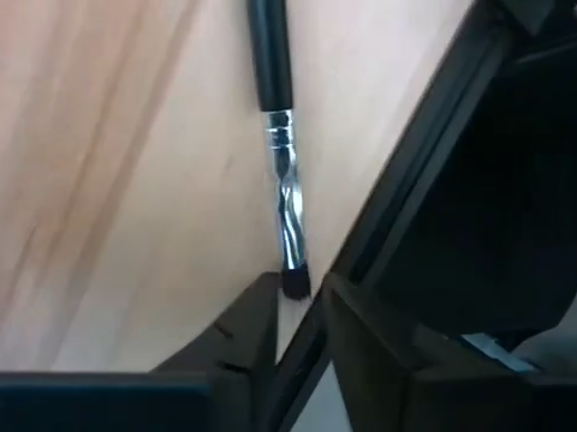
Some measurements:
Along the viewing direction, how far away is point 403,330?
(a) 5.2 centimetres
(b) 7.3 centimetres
(b)
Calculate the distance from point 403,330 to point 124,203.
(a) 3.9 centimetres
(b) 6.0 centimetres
(b)
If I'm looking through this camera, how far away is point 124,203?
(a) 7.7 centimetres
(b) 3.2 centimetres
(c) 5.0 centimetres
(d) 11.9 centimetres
(a)
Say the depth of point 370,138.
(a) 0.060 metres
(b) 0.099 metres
(b)
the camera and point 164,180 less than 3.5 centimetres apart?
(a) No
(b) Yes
(a)
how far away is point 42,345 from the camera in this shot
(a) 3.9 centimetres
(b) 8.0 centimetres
(b)
